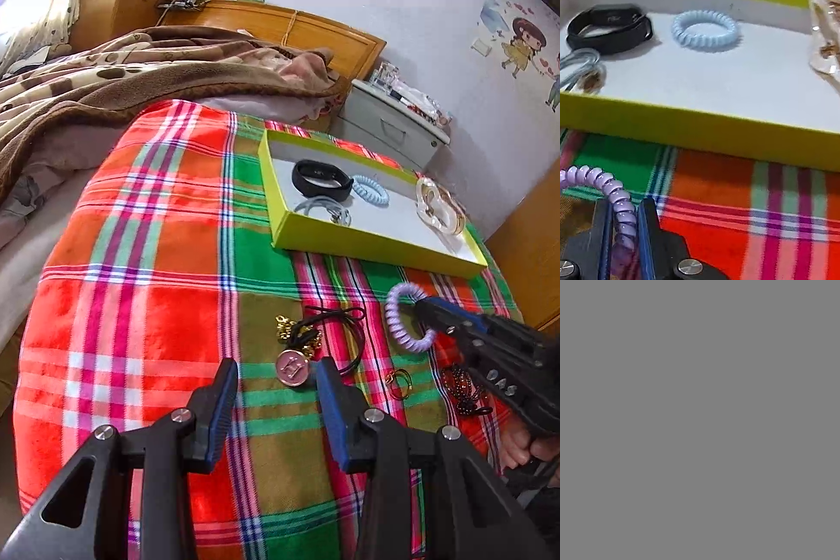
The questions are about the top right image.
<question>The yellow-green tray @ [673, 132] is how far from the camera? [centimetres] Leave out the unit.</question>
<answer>15.3</answer>
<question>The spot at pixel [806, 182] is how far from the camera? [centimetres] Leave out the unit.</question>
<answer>16.0</answer>
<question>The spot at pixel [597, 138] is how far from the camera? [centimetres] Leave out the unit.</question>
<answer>16.5</answer>
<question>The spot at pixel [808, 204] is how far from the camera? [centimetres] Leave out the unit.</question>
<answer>15.2</answer>
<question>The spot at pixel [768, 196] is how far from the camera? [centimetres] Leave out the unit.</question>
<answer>15.3</answer>
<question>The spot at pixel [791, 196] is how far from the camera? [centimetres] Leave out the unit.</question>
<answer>15.4</answer>
